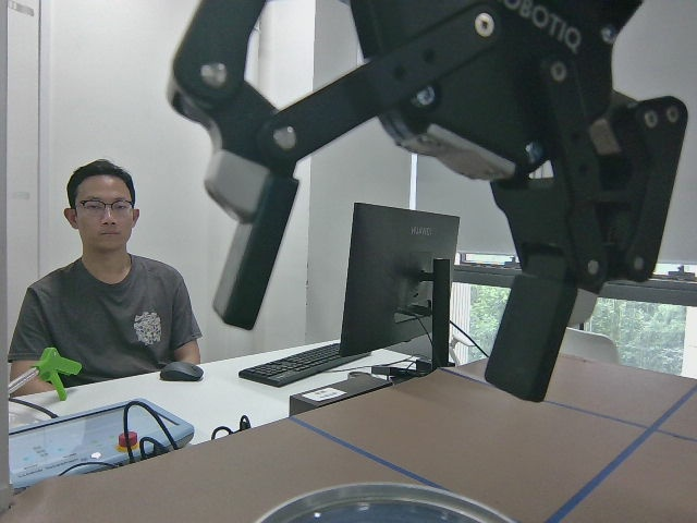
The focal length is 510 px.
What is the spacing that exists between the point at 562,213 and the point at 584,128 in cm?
2.5

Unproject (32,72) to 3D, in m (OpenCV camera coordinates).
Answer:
(-1.347, -0.814, 2.142)

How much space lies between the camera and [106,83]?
2348 mm

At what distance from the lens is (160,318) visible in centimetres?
154.1

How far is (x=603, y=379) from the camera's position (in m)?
1.036

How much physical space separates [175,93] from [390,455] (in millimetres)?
620

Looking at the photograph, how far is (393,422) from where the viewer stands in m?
0.770

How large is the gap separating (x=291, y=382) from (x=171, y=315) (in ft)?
1.690

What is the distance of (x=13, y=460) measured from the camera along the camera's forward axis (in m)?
0.758

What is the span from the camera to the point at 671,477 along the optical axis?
62.0 cm

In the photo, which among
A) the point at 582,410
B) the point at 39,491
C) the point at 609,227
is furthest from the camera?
the point at 582,410

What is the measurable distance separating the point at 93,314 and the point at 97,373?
0.548 feet

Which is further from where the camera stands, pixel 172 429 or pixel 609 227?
pixel 172 429

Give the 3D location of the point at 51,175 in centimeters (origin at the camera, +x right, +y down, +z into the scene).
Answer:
(-130.3, -38.5, 221.5)

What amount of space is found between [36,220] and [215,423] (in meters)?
1.690

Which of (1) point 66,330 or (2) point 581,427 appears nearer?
(2) point 581,427

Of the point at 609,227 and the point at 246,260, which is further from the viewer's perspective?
the point at 609,227

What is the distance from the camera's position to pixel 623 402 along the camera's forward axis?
0.899m

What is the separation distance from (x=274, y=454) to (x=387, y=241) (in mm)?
567

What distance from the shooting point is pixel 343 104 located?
122 mm

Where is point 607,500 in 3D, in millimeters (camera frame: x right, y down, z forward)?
(289, 265, 562)

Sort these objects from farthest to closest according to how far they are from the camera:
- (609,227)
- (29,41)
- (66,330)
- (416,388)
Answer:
(29,41) → (66,330) → (416,388) → (609,227)

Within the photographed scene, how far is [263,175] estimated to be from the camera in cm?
12.2
